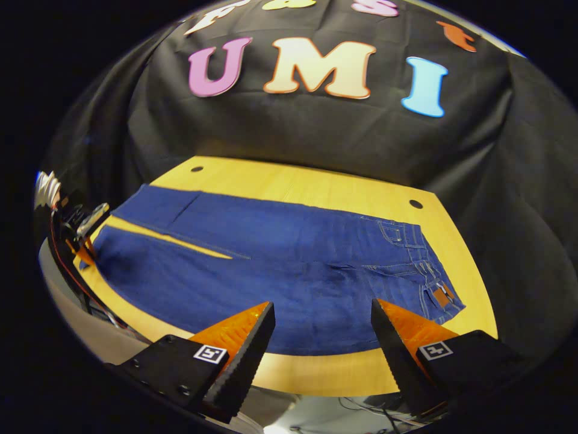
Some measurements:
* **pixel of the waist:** [428, 275]
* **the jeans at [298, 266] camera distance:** 31.0 cm
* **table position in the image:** [310, 181]
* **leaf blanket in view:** 0
